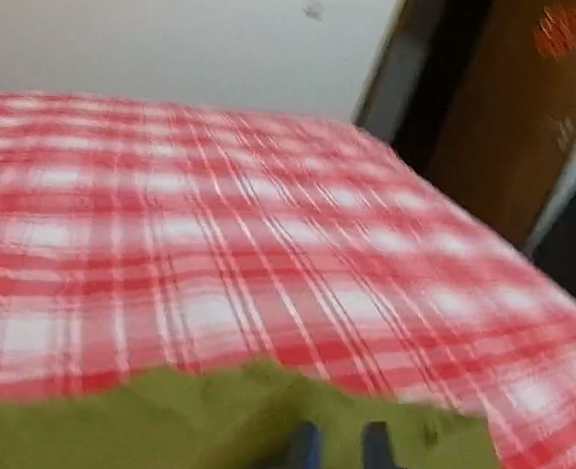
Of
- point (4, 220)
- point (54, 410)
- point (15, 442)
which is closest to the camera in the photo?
point (15, 442)

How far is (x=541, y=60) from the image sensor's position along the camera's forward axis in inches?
86.18

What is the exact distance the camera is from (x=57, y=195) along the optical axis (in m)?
0.54

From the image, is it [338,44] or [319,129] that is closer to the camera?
[319,129]

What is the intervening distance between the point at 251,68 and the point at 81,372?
1974 millimetres

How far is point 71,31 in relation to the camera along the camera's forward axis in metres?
1.59

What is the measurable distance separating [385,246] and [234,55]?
1.64 metres

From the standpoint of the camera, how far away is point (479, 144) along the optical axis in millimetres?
2607

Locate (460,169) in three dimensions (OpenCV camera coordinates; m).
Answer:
(1.087, -0.444, 2.729)

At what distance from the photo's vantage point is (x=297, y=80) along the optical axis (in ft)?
7.18

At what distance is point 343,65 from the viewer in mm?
2248

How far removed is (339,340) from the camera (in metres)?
0.41

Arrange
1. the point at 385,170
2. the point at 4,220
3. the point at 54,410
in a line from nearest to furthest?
the point at 54,410 < the point at 4,220 < the point at 385,170

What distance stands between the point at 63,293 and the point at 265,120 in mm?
996

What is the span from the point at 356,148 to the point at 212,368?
972mm

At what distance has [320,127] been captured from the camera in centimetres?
138.5

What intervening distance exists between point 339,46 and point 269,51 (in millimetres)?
384

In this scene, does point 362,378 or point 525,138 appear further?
point 525,138

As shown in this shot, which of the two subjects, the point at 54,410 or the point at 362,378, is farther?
the point at 362,378

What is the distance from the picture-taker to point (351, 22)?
2.13 meters

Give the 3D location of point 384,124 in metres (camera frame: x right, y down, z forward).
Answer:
(0.902, -1.077, 4.203)

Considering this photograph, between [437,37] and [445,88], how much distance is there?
599 millimetres

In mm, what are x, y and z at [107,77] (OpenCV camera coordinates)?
(-784, -707, 1775)
